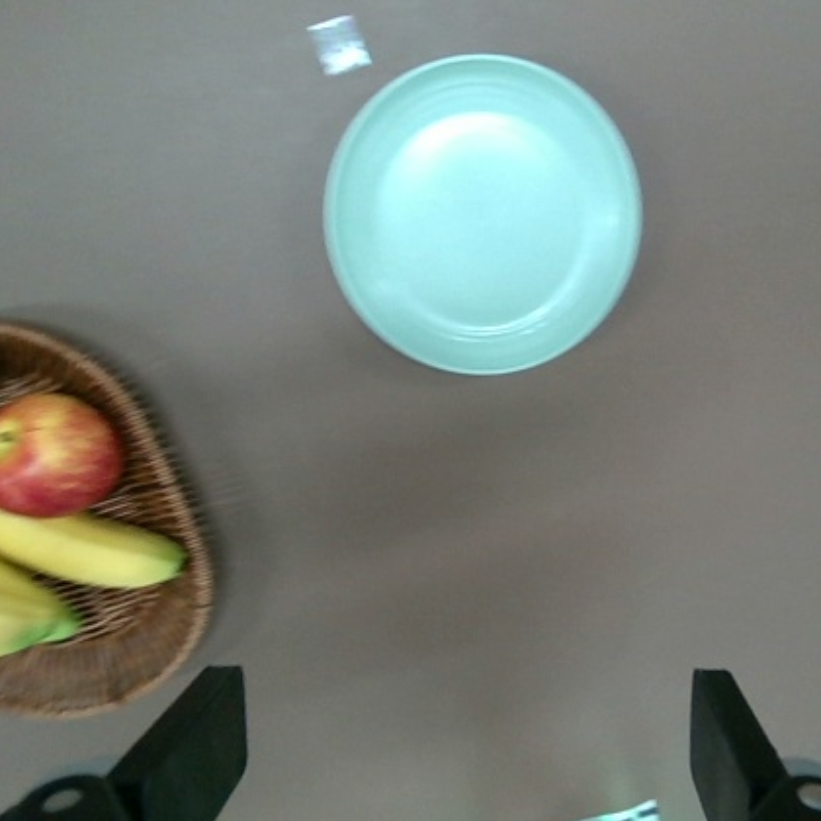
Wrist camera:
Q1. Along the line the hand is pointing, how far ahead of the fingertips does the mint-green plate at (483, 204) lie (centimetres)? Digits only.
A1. 34.6

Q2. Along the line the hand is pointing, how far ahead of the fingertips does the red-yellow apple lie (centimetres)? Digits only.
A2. 26.9

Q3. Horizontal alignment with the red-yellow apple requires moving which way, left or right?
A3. left

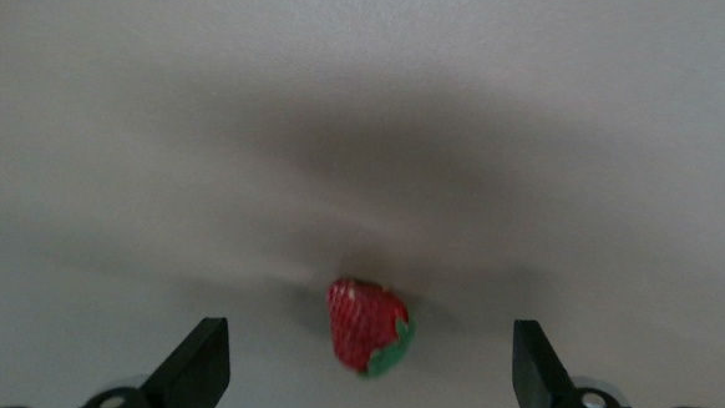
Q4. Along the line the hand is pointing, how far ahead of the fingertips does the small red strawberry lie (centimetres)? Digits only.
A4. 1.4

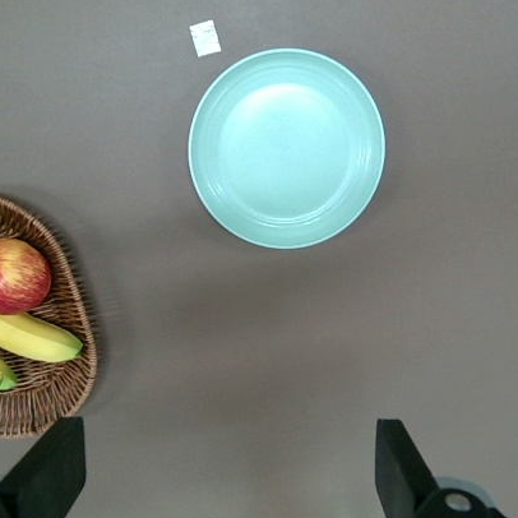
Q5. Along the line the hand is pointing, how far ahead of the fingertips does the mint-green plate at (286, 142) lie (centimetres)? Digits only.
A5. 36.1

